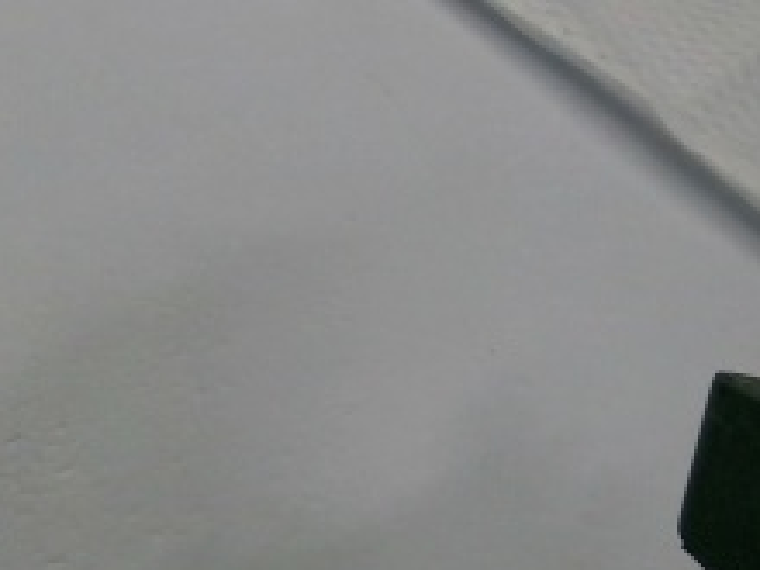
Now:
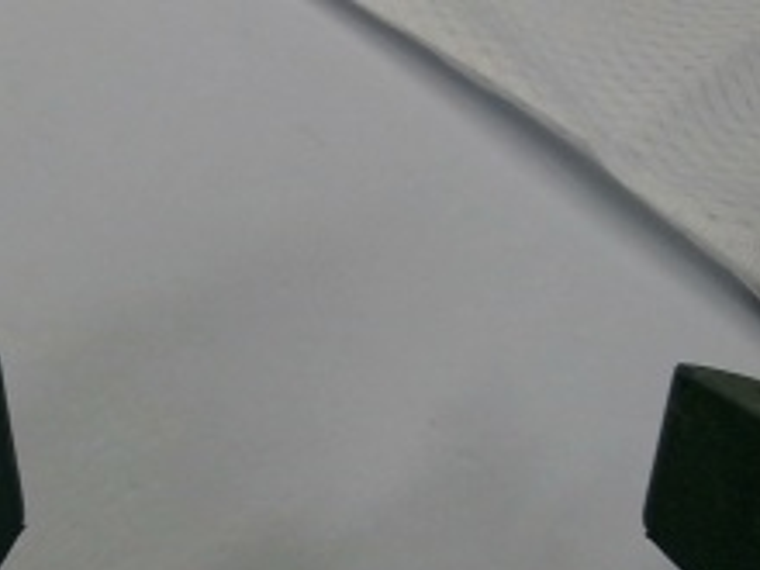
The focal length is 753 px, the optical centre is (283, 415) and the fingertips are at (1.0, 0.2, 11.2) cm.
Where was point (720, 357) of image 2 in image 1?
out of view
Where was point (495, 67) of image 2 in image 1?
[561, 28]
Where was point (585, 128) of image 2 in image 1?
[646, 90]
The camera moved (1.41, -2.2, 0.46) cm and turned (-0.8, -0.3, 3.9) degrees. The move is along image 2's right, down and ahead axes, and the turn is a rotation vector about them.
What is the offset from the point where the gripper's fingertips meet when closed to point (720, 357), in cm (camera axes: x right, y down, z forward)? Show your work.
In image 1: out of view, so can't triangulate
Depth ≈ 16.6 cm
Right of the camera = (x - centre x) * depth / focal length = (720 - 283) * 16.6 / 753 = 9.6 cm
Down from the camera = (y - centre y) * depth / focal length = (357 - 415) * 16.6 / 753 = -1.3 cm
From the fingertips = (right, down, depth) - fingertips = (9.6, -1.3, 16.6) - (1.0, 0.2, 11.2) = (8.6, -1.5, 5.4) cm
Would the fingertips close on that exact spot? no
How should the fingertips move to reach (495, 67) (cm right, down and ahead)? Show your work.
In image 1: (561, 28)
Lens distortion: small
With the camera's turn undone = (561, 28) rotated by (0.8, 0.3, -3.9) degrees = (540, -5)
Shift in y = -5 - 67 = -72 px
Pixels from centre = -5 - 415 = -420 px
Depth = (focal length * move down - pixels from centre * move ahead) / shift = (753 * (-2.2) - (-420) * 0.46) / (-72) = (-1656.6 - (-193.2)) / (-72) = -1463.4 / (-72) = 20.3 cm
Right of the camera = (x - centre x) * depth / focal length = (495 - 283) * 20.3 / 753 = 5.7 cm
Down from the camera = (y - centre y) * depth / focal length = (67 - 415) * 20.3 / 753 = -9.4 cm
From the fingertips = (right, down, depth) - fingertips = (5.7, -9.4, 20.3) - (1.0, 0.2, 11.2) = (4.7, -9.6, 9.1) cm
Would the fingertips close on that exact spot? no
